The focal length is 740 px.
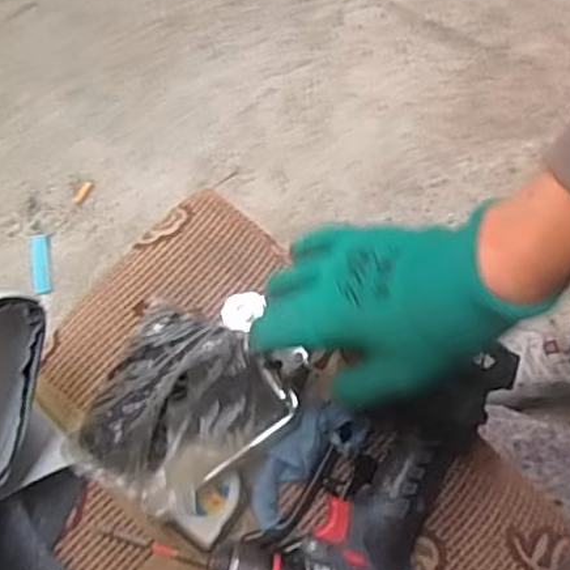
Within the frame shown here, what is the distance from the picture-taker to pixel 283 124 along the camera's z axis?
108.4 cm

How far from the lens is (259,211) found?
3.421 ft

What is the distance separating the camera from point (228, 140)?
42.19 inches

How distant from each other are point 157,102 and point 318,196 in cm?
27.7

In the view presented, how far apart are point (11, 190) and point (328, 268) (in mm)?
720

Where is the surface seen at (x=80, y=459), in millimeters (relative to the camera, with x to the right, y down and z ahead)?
(-144, 122, 521)

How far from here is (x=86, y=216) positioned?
1021 mm

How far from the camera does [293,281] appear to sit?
1.582 ft

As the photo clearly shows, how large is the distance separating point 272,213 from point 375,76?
0.894 ft

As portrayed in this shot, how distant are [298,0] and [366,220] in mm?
369

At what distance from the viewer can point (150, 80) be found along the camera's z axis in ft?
3.566

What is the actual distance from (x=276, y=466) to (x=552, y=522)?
206 mm

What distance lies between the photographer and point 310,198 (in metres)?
1.054

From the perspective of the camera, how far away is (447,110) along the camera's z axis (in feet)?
3.622

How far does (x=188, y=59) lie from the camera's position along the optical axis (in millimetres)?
1100

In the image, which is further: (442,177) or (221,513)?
(442,177)

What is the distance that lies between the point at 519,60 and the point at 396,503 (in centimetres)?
84.2

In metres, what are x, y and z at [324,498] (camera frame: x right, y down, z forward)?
(0.028, 0.153, 0.545)

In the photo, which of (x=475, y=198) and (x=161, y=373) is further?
(x=475, y=198)

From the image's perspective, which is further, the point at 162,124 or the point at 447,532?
the point at 162,124

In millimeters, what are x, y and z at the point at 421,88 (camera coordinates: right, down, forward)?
(204, -295, 1109)
